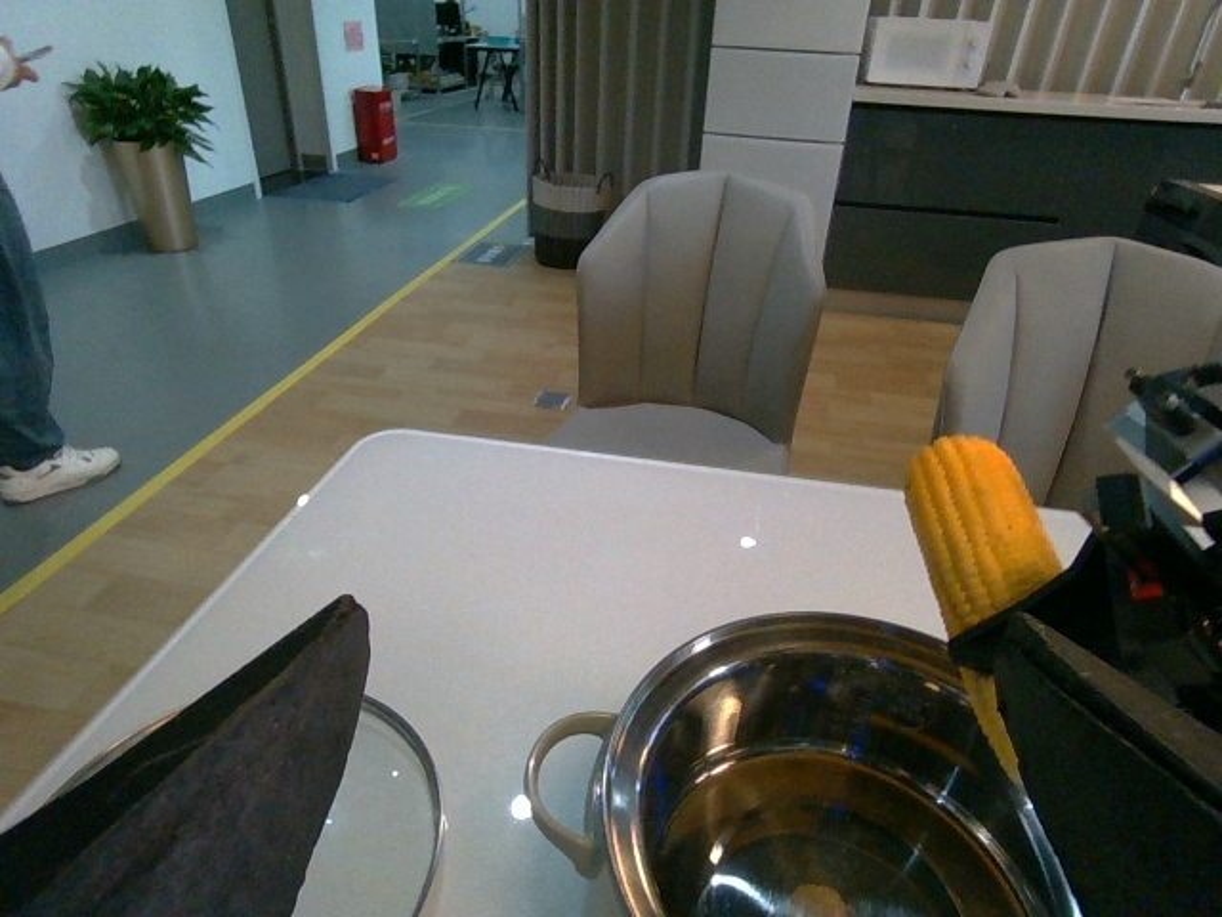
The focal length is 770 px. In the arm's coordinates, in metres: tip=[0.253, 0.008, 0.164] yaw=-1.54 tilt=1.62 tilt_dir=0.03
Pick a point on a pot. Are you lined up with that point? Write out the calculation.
Pot: at (640, 755)
Spot straight below the gripper: below the picture
Error right in the picture ~ 0.014 m
Error up in the picture ~ 0.170 m
Picture right, in the arm's axes = (cos(yaw), sin(yaw)) = (cos(-1.54), sin(-1.54)) = (0.031, -1.000)
Picture up, in the arm's axes = (-sin(yaw), cos(yaw)) = (1.000, 0.031)
Move = error right * picture right + error up * picture up = 0.014 * (0.031, -1.000) + 0.170 * (1.000, 0.031) = (0.170, -0.009) m
New position = tip + move = (0.253, 0.008) + (0.170, -0.009) = (0.423, -0.001) m
Distance to move = sqrt(0.170**2 + (-0.009)**2) = 0.170 m
Lined up (within 0.02 m)? 0.170 >= 0.02, so no
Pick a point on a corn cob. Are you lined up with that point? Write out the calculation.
Corn cob: at (978, 522)
Spot straight below the gripper: below the picture
Error right in the picture ~ 0.126 m
Error up in the picture ~ 0.148 m
Picture right, in the arm's axes = (cos(yaw), sin(yaw)) = (cos(-1.54), sin(-1.54)) = (0.031, -1.000)
Picture up, in the arm's axes = (-sin(yaw), cos(yaw)) = (1.000, 0.031)
Move = error right * picture right + error up * picture up = 0.126 * (0.031, -1.000) + 0.148 * (1.000, 0.031) = (0.152, -0.121) m
New position = tip + move = (0.253, 0.008) + (0.152, -0.121) = (0.405, -0.113) m
Distance to move = sqrt(0.152**2 + (-0.121)**2) = 0.194 m
Lined up (within 0.02 m)? 0.194 >= 0.02, so no
